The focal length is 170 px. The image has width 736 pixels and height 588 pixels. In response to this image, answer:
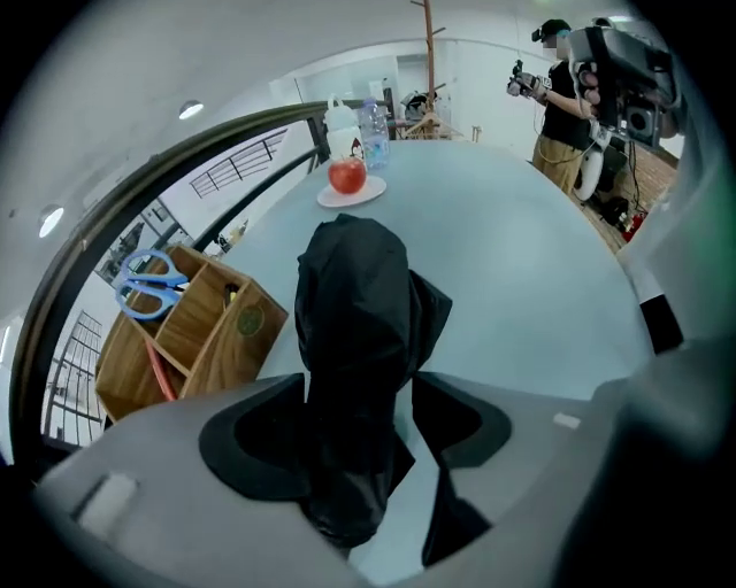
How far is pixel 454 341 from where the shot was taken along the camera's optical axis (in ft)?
0.485

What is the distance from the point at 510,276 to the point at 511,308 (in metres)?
0.048

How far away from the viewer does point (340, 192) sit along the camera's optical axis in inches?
13.23

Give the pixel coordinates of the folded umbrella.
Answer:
(350, 311)

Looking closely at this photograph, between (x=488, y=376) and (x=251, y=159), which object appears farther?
(x=251, y=159)

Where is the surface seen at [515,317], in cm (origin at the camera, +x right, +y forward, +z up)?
(16.2, 14.6, -2.9)

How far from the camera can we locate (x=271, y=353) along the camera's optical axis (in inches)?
6.50

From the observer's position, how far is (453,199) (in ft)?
0.932

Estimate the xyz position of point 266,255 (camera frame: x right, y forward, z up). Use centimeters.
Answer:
(-17.3, 28.6, 6.3)

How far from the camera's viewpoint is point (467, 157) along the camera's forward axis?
42.2 centimetres

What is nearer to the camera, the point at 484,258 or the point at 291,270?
the point at 484,258

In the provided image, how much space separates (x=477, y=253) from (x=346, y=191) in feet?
0.897

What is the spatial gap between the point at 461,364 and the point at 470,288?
0.284 feet

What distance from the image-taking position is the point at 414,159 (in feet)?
1.467

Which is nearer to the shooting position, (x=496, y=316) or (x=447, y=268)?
(x=496, y=316)

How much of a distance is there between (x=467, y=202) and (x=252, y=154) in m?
6.049

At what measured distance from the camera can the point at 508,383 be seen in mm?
114

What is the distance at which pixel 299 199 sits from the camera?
0.404 metres
